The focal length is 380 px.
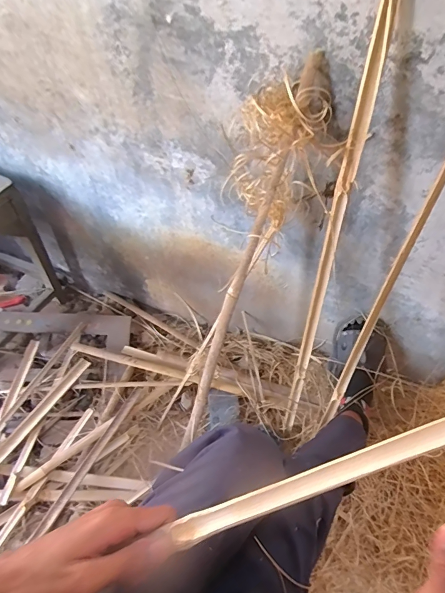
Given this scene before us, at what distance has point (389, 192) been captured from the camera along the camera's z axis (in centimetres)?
69.4

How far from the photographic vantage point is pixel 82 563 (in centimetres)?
27.2

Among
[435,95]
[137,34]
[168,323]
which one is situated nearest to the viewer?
[435,95]

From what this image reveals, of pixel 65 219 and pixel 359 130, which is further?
pixel 65 219

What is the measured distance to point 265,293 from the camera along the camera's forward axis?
1004 millimetres

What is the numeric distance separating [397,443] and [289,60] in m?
0.578

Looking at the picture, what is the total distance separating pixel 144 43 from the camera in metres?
0.703

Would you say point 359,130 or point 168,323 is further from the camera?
point 168,323

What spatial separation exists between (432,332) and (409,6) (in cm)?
63.3

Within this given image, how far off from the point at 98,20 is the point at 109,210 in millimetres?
400

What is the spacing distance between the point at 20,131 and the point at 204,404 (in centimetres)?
73.0

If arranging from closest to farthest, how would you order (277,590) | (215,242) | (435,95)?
(277,590), (435,95), (215,242)

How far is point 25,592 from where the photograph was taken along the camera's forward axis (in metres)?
0.270

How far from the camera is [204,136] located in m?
0.770

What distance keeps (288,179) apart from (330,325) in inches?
18.38

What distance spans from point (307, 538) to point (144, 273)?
2.856 ft

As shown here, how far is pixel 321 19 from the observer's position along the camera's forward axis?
56.9cm

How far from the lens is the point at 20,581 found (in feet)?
0.905

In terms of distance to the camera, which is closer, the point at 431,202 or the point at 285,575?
the point at 285,575

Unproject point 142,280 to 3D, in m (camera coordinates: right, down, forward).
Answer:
(-0.241, -0.033, 1.201)

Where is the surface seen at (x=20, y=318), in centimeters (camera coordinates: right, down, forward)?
(-60.8, 8.3, 119.7)

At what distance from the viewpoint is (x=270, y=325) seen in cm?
110.1

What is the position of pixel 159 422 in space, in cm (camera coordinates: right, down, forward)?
(-17.2, 35.5, 101.6)
